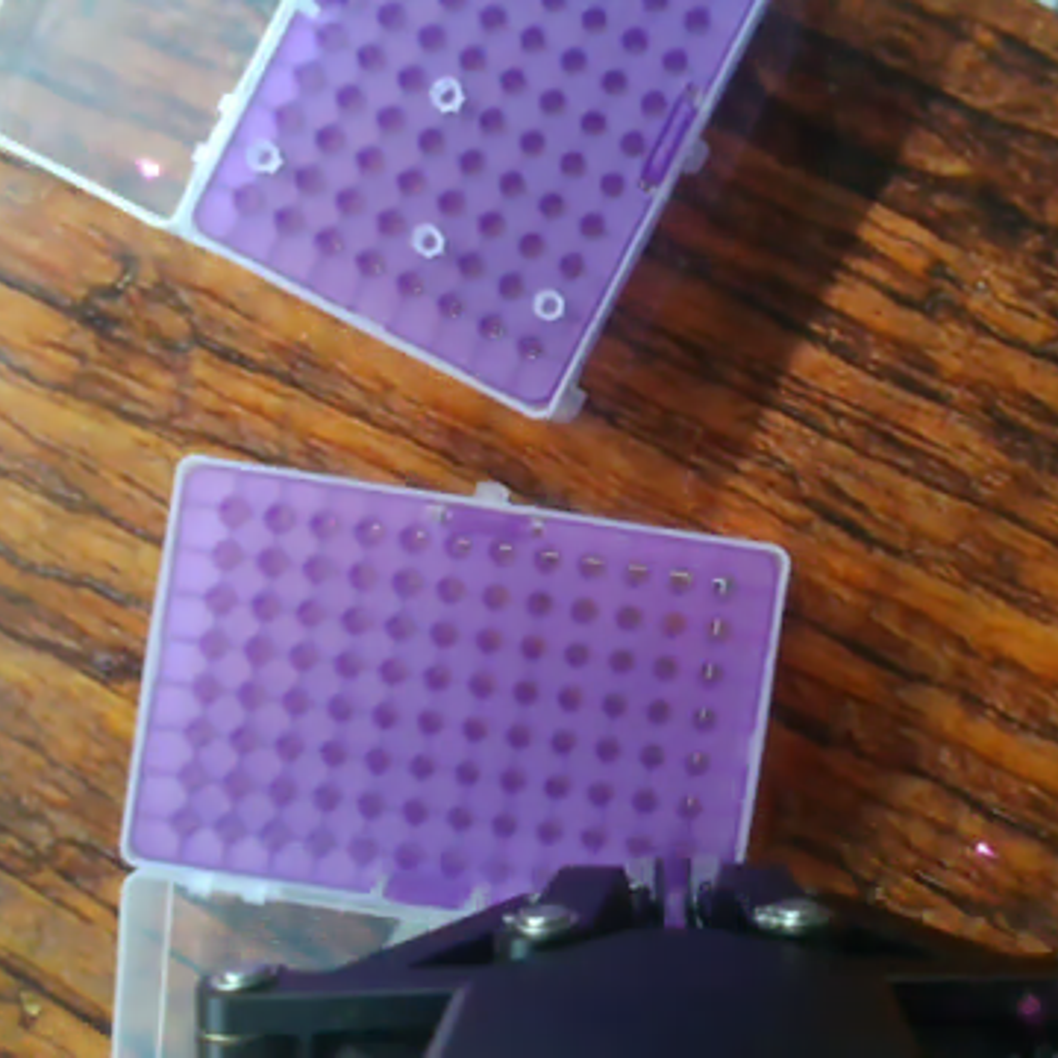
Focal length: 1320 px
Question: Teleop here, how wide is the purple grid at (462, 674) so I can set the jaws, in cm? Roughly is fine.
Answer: roughly 8cm

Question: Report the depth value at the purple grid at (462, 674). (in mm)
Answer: Approximately 270mm.

